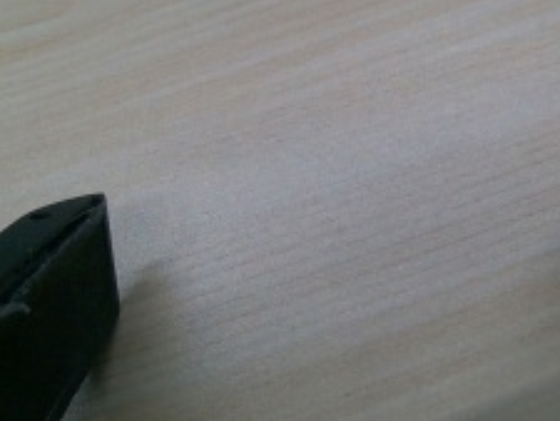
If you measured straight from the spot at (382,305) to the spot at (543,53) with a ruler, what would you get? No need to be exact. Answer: 70 mm
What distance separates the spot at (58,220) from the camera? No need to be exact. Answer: 80 mm
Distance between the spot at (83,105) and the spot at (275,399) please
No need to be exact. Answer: 76 mm
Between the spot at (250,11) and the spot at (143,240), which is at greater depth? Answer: the spot at (250,11)
